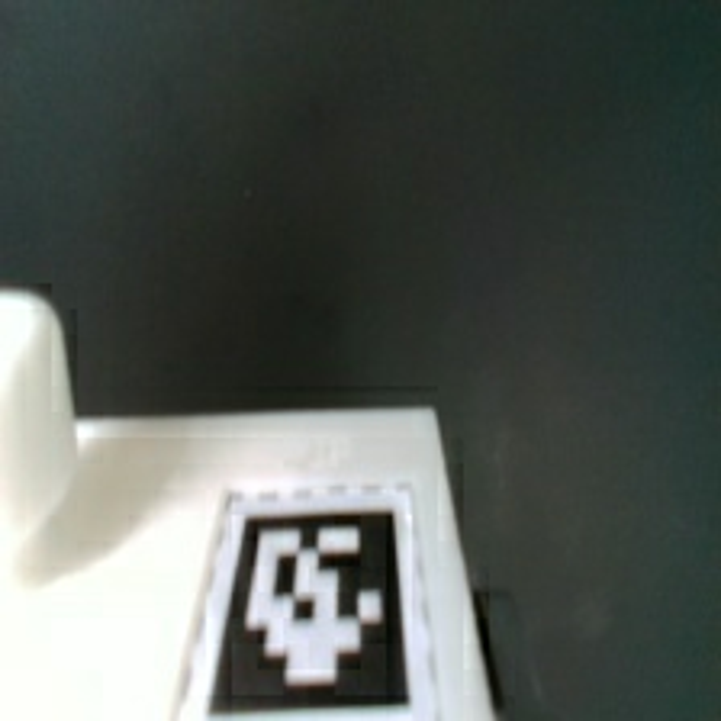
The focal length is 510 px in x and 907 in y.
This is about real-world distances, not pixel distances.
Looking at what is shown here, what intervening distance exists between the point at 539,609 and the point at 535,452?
3.3 cm

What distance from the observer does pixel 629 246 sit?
141 mm

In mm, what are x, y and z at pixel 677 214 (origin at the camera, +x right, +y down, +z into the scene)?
(85, -22, 139)

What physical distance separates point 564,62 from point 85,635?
12.4 centimetres

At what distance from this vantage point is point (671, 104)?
133mm

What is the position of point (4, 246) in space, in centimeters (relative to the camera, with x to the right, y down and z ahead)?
(-9.3, -1.6, 13.2)

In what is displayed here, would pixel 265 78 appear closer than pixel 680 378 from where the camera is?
Yes

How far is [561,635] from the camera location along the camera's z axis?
16.8 centimetres

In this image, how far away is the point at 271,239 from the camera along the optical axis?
0.443 feet

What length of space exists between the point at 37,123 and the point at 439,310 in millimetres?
106

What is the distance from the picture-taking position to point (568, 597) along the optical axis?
16.5 cm

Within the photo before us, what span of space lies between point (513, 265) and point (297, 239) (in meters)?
0.059

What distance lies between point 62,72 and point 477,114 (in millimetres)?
103

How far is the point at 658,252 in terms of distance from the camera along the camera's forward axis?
0.141m

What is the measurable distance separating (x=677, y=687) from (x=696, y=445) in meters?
0.053

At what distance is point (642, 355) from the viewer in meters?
0.148

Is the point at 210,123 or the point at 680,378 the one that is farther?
the point at 680,378

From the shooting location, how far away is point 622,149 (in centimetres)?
13.5

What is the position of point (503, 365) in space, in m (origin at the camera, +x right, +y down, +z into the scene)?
(0.040, 0.002, 0.146)

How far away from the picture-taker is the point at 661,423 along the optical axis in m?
0.153
